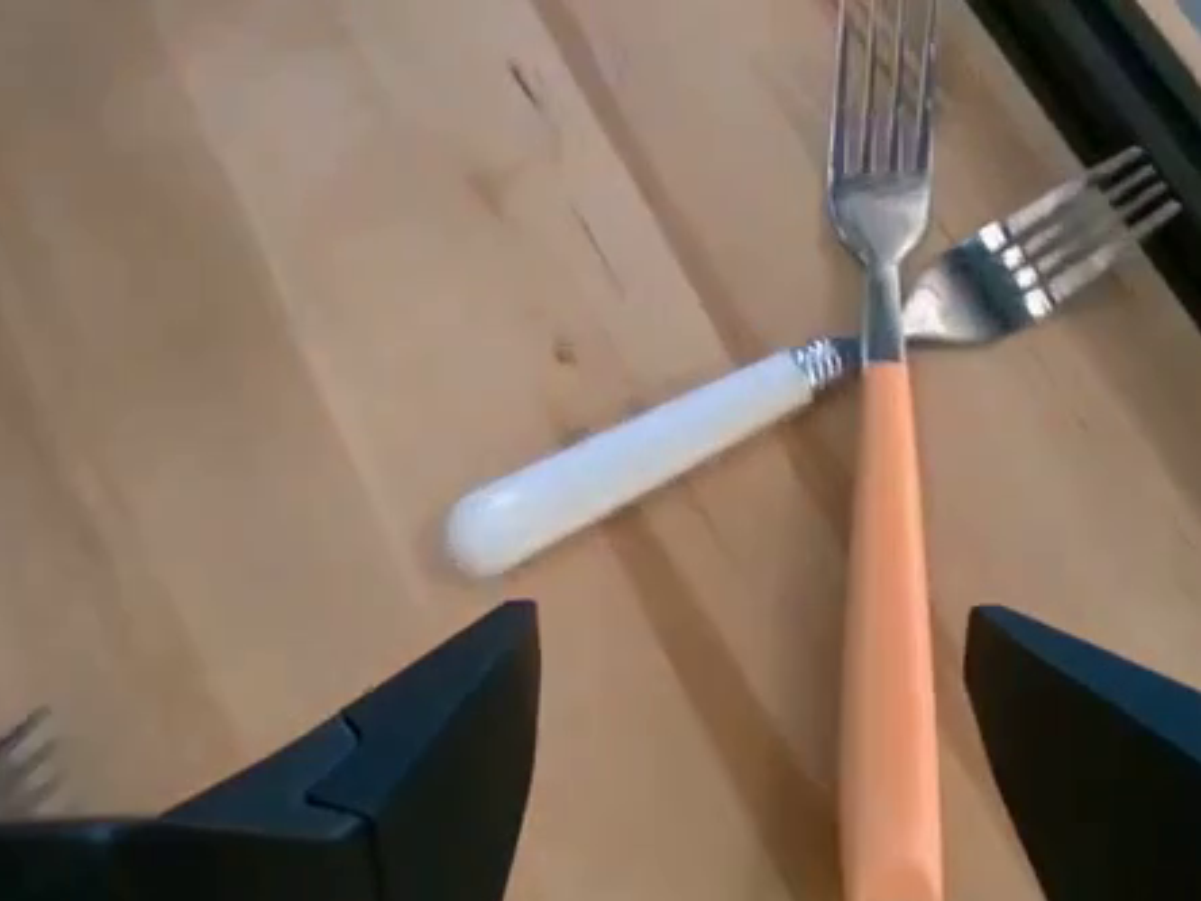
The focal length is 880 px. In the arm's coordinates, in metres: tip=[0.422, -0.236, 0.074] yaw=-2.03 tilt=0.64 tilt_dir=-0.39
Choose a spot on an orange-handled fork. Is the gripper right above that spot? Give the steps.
Orange-handled fork: at (885, 623)
Where the gripper would land: (762, 678)
Offset right in the picture: about 0.024 m
Offset up in the picture: about 0.010 m
Picture right, in the arm's axes = (cos(yaw), sin(yaw)) = (cos(-2.03), sin(-2.03)) = (-0.443, -0.896)
Picture up, in the arm's axes = (-sin(yaw), cos(yaw)) = (0.896, -0.443)
Move = offset right * picture right + offset up * picture up = 0.024 * (-0.443, -0.896) + 0.010 * (0.896, -0.443) = (-0.002, -0.026) m
Target = tip + move = (0.422, -0.236) + (-0.002, -0.026) = (0.420, -0.262) m
Length of the move = sqrt((-0.002)^2 + (-0.026)^2) = 0.026 m
Lined up (within 0.02 m)? 0.026 >= 0.02, so no
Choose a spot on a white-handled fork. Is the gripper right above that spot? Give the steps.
White-handled fork: at (620, 464)
Where the gripper would land: (762, 678)
Offset right in the picture: about -0.030 m
Offset up in the picture: about 0.044 m
Picture right, in the arm's axes = (cos(yaw), sin(yaw)) = (cos(-2.03), sin(-2.03)) = (-0.443, -0.896)
Picture up, in the arm's axes = (-sin(yaw), cos(yaw)) = (0.896, -0.443)
Move = offset right * picture right + offset up * picture up = -0.030 * (-0.443, -0.896) + 0.044 * (0.896, -0.443) = (0.053, 0.007) m
Target = tip + move = (0.422, -0.236) + (0.053, 0.007) = (0.475, -0.229) m
Length of the move = sqrt(0.053^2 + 0.007^2) = 0.053 m
Lined up (within 0.02 m)? 0.053 >= 0.02, so no
